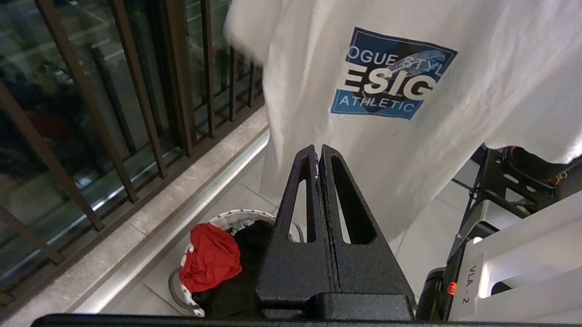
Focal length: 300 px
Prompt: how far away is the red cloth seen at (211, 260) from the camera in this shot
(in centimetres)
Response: 86.5 cm

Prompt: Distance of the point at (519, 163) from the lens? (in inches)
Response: 22.9 in

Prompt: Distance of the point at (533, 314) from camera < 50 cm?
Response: Yes

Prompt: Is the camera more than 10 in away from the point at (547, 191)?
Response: Yes

